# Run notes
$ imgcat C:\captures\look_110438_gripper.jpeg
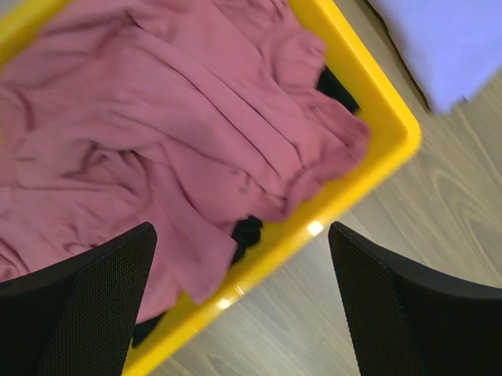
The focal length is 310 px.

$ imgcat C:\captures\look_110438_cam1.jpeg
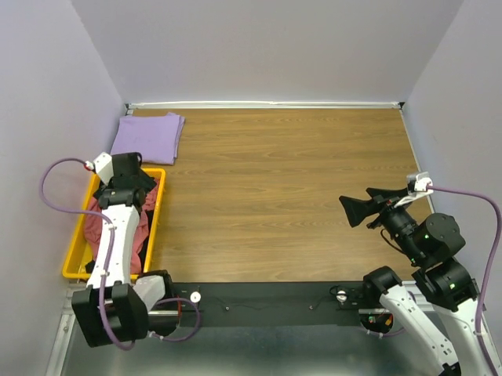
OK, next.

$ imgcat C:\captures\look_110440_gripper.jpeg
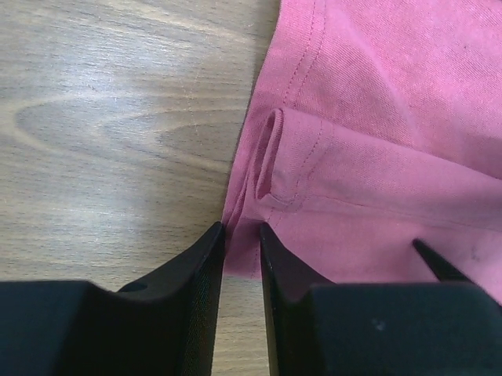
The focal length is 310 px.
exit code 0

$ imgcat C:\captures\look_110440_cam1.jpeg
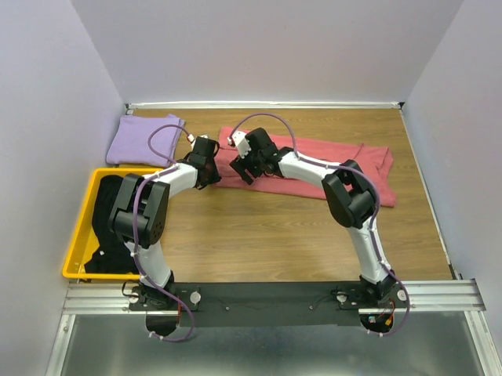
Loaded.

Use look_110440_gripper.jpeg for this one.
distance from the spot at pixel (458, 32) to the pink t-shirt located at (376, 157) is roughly 7.1 cm
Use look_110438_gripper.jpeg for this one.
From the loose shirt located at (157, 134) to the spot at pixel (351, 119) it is 16.0 cm.
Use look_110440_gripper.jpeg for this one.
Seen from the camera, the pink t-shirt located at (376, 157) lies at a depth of 15.3 cm.
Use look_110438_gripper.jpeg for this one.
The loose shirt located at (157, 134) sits 20.0 cm from the camera.
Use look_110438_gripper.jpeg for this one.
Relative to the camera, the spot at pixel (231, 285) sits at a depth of 23.6 cm.
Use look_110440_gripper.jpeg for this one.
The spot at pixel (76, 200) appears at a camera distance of 13.9 cm.
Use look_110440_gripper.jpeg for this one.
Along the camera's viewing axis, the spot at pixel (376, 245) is 17.3 cm out.
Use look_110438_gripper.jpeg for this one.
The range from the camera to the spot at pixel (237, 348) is 29.6 cm.
